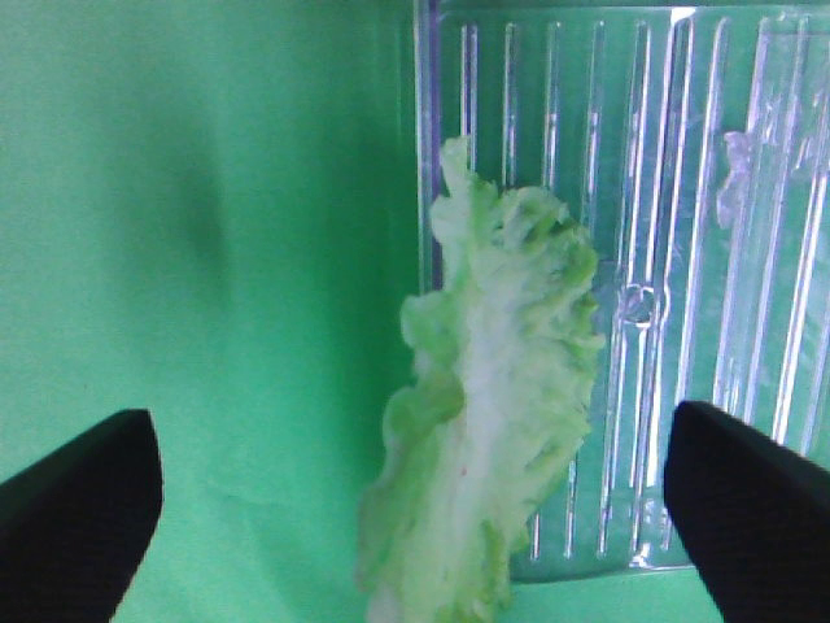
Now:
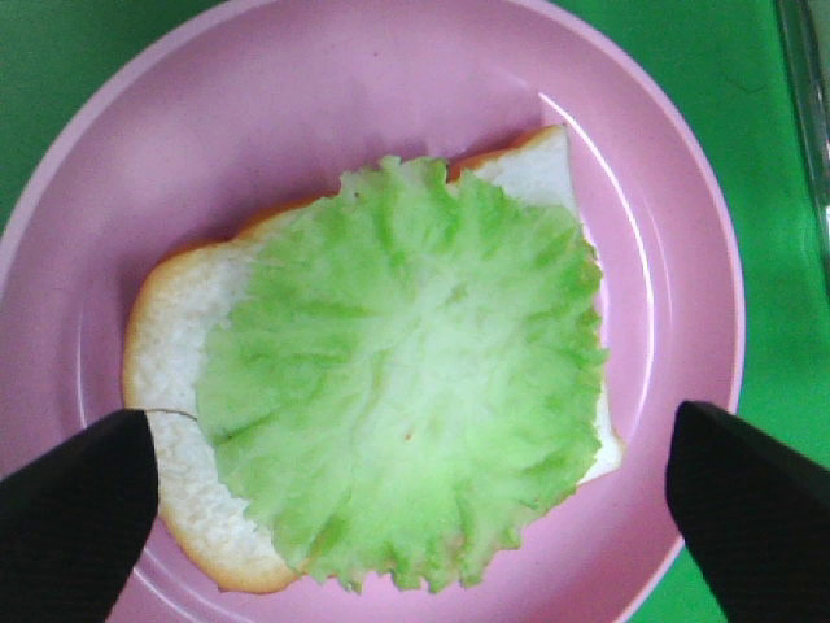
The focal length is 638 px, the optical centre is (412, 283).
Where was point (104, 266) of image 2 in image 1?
out of view
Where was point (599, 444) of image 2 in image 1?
out of view
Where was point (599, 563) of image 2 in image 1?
out of view
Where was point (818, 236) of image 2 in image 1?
out of view
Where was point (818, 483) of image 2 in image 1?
on the gripper
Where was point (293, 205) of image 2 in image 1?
out of view
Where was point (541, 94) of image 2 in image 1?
out of view
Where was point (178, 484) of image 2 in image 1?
out of view
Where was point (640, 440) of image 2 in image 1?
out of view
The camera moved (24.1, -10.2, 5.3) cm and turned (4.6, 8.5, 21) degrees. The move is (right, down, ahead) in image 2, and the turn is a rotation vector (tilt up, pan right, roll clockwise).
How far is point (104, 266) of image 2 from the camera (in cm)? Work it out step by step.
Match in image 1: out of view, so can't triangulate
Depth by eye ≈ 16.0 cm
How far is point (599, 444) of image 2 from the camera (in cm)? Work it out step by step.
Match in image 1: out of view, so can't triangulate
Depth by eye ≈ 19.5 cm
